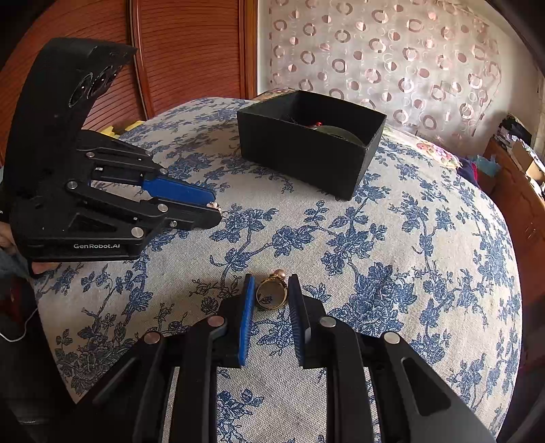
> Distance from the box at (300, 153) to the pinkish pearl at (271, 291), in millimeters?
118 mm or so.
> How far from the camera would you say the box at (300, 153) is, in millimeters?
174 mm, roughly.
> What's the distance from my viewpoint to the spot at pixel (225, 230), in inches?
6.3 in or so.
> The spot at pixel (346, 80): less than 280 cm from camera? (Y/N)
Y
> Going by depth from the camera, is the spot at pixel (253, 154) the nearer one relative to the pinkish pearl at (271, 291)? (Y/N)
N
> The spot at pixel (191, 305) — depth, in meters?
I'd say 0.120 m.
